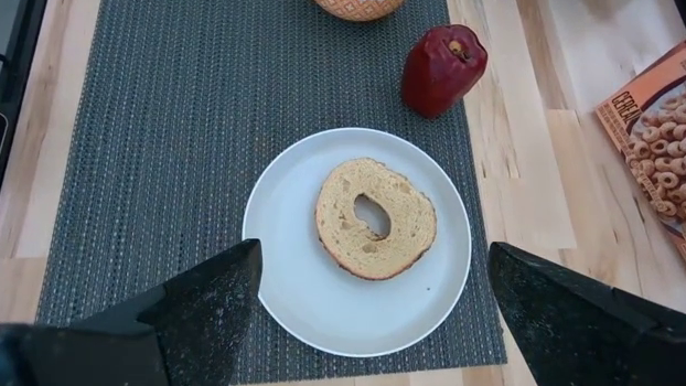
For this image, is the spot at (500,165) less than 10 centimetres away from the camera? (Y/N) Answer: N
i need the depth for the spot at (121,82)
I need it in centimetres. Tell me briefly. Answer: Depth: 33.1 centimetres.
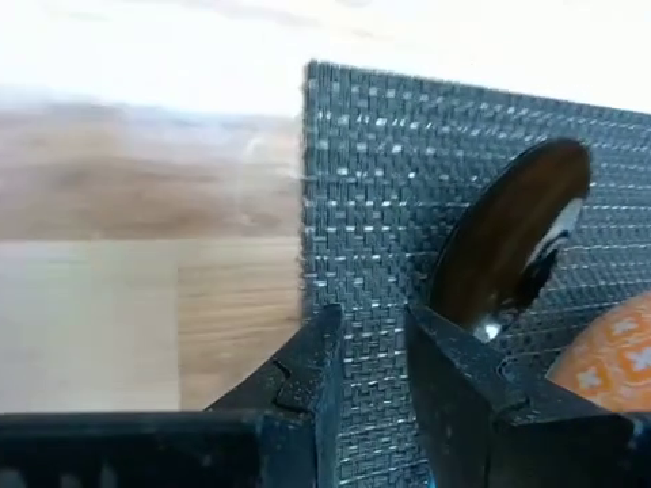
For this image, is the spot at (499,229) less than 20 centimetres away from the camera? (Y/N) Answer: Y
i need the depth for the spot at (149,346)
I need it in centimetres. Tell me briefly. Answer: Depth: 10.2 centimetres.
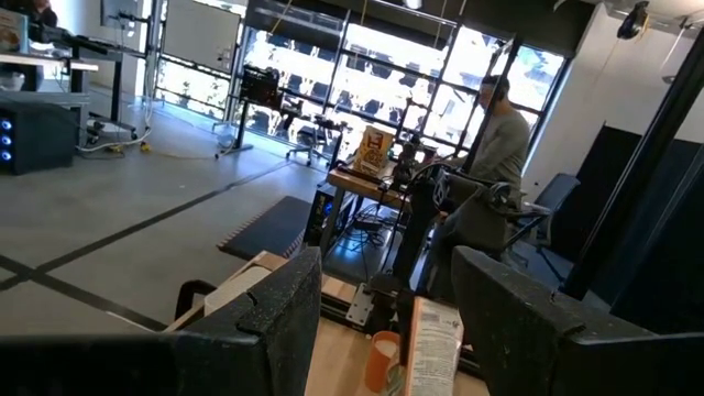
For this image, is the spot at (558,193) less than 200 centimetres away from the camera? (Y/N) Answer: N
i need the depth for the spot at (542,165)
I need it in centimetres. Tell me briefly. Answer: Depth: 462.3 centimetres.
